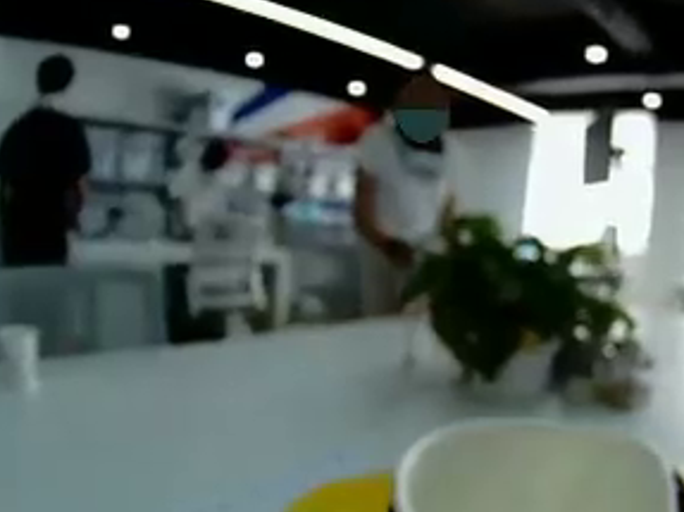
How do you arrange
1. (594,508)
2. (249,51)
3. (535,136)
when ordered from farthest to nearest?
1. (535,136)
2. (249,51)
3. (594,508)

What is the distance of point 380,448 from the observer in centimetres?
61.6

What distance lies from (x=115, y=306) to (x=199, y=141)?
4297mm

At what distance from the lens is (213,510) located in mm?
461

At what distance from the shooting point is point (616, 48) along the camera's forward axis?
3.863m

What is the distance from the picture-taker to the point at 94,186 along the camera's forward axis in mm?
4384

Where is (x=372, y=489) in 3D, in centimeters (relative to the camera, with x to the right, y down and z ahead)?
(0.4, 4.9, 10.0)

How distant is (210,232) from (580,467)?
2.935 meters

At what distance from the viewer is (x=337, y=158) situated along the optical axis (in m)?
5.467

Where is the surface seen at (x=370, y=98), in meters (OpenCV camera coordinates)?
(0.273, -1.882, 5.976)

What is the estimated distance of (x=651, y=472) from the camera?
8.3 cm

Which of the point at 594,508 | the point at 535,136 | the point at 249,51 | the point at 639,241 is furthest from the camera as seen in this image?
the point at 535,136

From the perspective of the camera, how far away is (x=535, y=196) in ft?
18.143

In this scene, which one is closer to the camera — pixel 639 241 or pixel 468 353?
pixel 468 353

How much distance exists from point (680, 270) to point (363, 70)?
4133mm

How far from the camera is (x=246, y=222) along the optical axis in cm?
305.5

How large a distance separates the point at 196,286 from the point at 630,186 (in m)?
4.352

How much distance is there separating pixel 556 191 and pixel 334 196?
2.488 m

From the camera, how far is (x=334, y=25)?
3748mm

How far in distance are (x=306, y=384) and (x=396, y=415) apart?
7.70 inches

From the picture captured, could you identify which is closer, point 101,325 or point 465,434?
point 465,434

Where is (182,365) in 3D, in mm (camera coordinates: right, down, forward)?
(-317, 198, 925)

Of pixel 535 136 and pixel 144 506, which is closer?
pixel 144 506
